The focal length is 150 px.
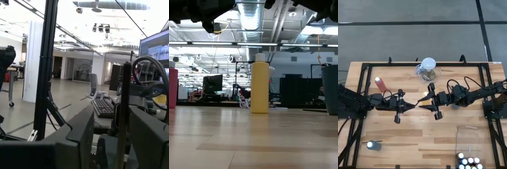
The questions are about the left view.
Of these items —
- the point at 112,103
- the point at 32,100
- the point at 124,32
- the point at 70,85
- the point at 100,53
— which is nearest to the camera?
the point at 112,103

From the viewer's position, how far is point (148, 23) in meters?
3.926

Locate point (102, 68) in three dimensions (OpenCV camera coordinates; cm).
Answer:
(63.9, -56.4, 530.4)

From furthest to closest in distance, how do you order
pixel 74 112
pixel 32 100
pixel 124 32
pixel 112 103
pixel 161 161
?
pixel 124 32, pixel 32 100, pixel 112 103, pixel 74 112, pixel 161 161

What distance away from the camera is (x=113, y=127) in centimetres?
23.5

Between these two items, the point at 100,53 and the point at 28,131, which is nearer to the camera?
the point at 28,131

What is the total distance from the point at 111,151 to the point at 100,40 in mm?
5117

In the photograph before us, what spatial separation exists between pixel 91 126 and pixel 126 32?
5.261m

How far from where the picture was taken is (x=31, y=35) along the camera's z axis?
12.677ft

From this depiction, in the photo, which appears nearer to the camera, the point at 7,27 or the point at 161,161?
the point at 161,161

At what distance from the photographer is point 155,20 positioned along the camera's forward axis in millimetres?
3656

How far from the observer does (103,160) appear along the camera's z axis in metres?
0.197

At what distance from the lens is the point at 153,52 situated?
1053mm

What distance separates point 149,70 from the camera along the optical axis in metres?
0.414

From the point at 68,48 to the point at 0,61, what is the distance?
4.827 m

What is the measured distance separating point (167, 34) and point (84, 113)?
1027 millimetres

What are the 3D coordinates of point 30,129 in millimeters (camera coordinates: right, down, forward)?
(-932, 783, 2739)

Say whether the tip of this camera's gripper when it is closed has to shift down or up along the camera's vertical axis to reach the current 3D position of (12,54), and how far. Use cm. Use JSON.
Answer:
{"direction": "up", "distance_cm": 15.7}

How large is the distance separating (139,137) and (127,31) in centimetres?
527.2

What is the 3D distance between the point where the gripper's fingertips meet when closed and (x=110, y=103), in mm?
1136

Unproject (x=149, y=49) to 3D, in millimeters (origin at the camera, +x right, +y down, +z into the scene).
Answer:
(491, -260, 1114)

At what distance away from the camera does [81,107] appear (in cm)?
114.0

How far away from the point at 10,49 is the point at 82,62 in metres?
4.900

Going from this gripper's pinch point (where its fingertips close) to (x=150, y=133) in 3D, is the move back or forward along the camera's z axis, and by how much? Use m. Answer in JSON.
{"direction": "back", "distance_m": 0.040}

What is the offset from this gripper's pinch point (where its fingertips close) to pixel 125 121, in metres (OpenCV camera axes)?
(0.010, 0.008, 0.000)

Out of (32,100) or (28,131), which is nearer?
(28,131)

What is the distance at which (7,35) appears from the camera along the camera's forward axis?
17.911 ft
